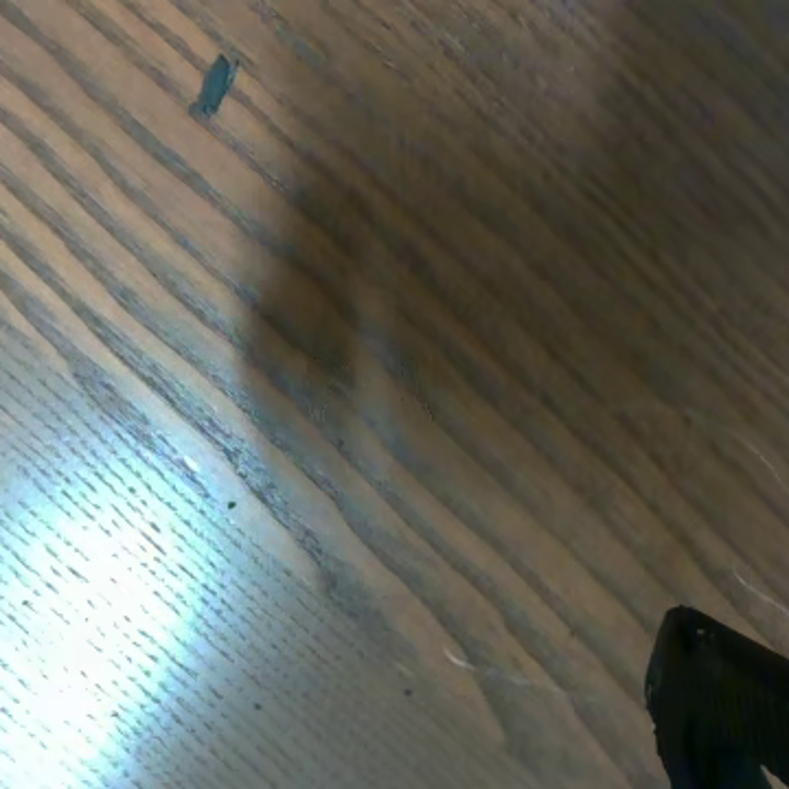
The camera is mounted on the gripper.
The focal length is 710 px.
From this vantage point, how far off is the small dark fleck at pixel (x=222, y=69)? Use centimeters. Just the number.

16.3

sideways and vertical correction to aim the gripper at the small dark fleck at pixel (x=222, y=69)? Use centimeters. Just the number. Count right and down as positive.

(-1.7, -6.8)

